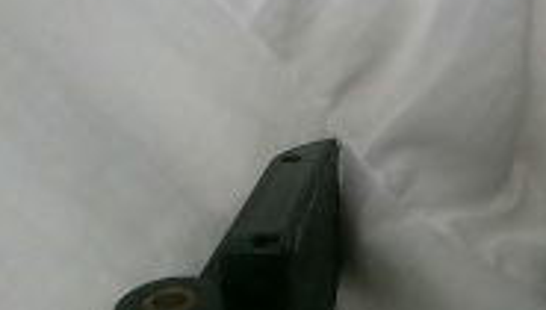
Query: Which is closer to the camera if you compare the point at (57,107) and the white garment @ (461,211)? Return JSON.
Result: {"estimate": "white garment @ (461,211)"}
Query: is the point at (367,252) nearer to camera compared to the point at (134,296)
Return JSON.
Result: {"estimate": false}
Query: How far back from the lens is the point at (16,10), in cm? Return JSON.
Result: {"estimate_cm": 19.9}
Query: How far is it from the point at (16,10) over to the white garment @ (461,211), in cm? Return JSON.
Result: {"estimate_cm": 14.0}
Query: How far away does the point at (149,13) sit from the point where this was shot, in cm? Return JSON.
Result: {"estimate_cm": 18.7}
